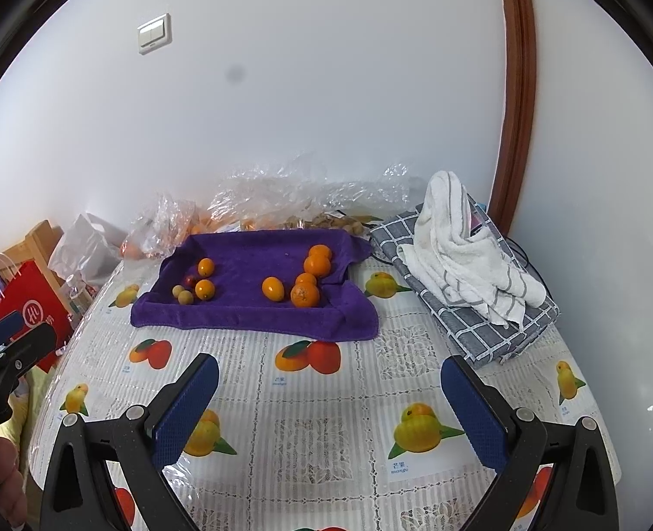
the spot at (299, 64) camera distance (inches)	17
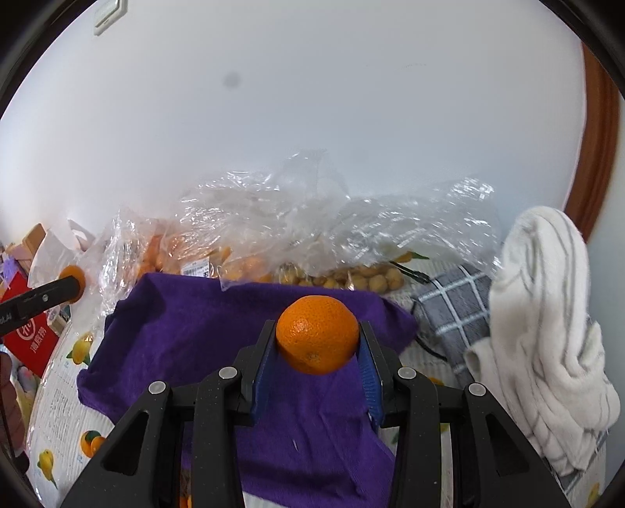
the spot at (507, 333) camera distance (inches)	7
